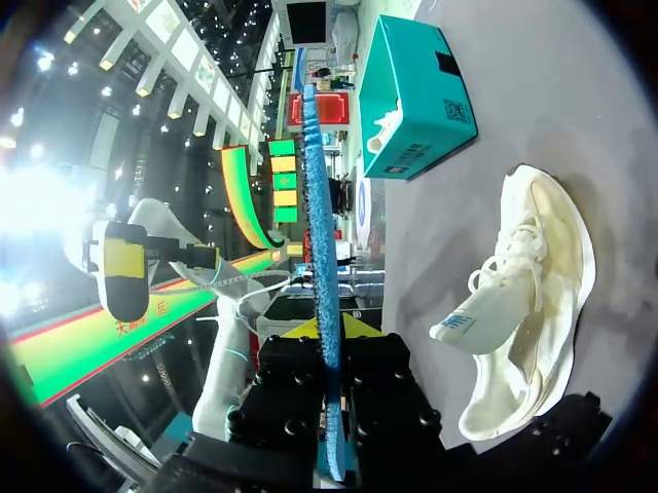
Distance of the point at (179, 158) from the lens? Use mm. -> From the viewpoint of this photo, the point at (179, 158) is 5126 mm away.
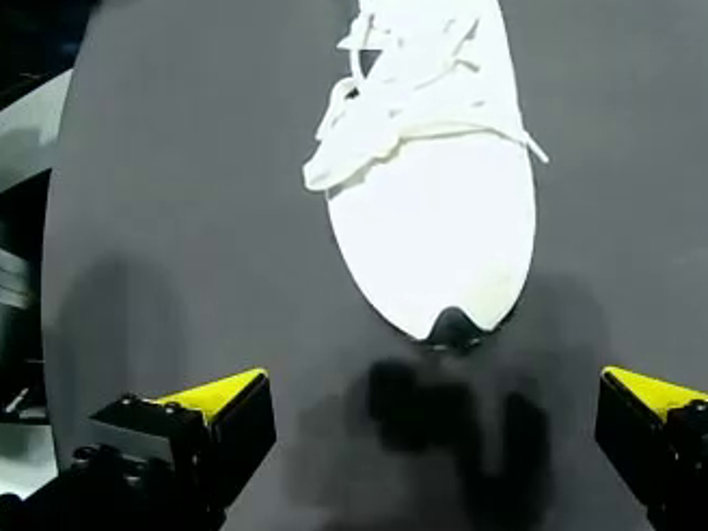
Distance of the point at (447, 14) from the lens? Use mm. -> From the viewpoint of this photo, the point at (447, 14) is 183 mm away.
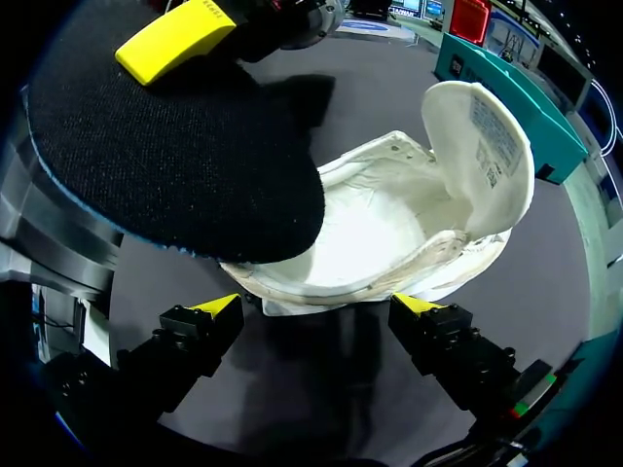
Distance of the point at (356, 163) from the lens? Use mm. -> From the viewpoint of this photo, the point at (356, 163) is 131 mm away.
